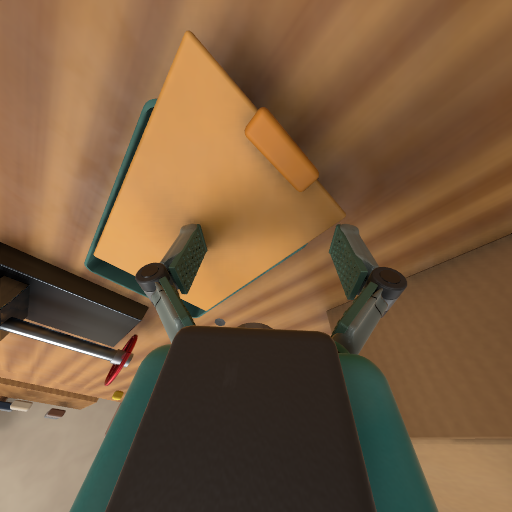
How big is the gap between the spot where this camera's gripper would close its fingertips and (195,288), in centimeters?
9.4

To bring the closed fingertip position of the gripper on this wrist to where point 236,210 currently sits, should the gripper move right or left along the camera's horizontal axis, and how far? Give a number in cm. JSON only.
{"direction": "left", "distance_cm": 2.0}

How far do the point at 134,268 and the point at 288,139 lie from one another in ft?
0.54

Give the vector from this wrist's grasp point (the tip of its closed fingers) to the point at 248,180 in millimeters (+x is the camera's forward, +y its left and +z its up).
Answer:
(-26, 12, 32)

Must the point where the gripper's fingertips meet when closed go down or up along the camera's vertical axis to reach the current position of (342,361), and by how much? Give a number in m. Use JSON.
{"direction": "down", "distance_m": 0.041}

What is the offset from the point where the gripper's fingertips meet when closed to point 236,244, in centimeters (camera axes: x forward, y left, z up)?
(0.7, 2.2, -0.4)

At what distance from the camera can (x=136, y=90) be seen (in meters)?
0.12

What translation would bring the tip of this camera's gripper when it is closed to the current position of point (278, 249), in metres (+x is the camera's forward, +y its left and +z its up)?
(0.008, -0.010, -0.007)

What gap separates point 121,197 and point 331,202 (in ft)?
0.44

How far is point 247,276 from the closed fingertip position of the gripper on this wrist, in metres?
0.05

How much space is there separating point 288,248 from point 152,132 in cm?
10.7

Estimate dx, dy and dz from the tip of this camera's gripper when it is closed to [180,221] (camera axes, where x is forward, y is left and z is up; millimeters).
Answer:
(-3, 61, 12)

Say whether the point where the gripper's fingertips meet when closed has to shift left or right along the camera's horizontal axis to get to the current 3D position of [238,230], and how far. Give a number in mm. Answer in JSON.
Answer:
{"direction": "left", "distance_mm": 20}

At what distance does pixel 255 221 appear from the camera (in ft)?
0.42

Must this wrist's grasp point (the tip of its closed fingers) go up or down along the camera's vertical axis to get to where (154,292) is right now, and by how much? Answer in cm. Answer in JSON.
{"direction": "down", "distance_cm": 3.1}

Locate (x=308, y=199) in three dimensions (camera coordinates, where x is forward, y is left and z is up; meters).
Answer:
(0.115, -0.032, 0.035)

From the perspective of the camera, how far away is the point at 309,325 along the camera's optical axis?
11.53 inches

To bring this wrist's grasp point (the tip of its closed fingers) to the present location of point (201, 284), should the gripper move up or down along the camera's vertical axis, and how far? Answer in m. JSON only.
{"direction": "down", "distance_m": 0.040}

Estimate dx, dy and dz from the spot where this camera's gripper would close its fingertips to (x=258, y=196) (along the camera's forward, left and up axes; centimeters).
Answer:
(-2.0, 0.6, 2.5)

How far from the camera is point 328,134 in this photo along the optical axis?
0.411 feet
